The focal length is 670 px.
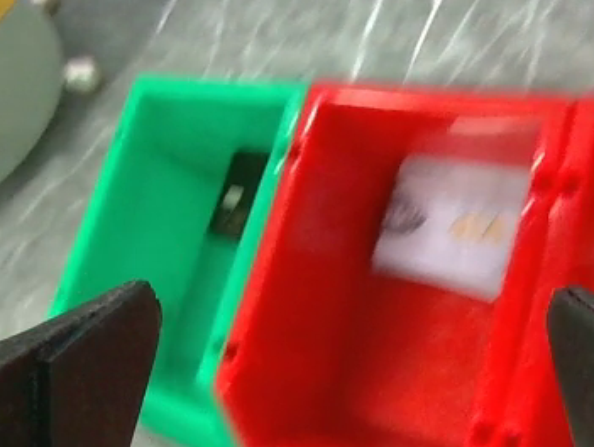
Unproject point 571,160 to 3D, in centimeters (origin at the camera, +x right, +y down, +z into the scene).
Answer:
(9.5, -2.2, 22.0)

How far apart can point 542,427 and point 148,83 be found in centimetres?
26.0

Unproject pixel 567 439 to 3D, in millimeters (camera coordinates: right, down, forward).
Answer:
(99, 79, 234)

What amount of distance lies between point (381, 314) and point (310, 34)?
0.191m

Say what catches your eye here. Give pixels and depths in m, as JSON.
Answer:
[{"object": "silver-grey credit card", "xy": [454, 227], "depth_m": 0.308}, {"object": "dark card", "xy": [239, 190], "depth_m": 0.405}]

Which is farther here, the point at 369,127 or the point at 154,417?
the point at 154,417

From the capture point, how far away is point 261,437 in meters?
0.293

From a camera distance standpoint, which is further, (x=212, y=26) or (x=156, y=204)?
(x=212, y=26)

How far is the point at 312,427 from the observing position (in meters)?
0.312

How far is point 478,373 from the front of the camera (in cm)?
29.7

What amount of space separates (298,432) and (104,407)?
0.633 feet

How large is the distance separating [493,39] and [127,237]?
22.4 centimetres

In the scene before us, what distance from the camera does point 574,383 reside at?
0.410 ft

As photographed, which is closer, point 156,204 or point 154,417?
point 154,417

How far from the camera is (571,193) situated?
220mm

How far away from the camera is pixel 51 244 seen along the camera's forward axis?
50.8cm

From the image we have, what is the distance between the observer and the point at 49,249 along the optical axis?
507 mm

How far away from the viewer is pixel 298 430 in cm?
30.7
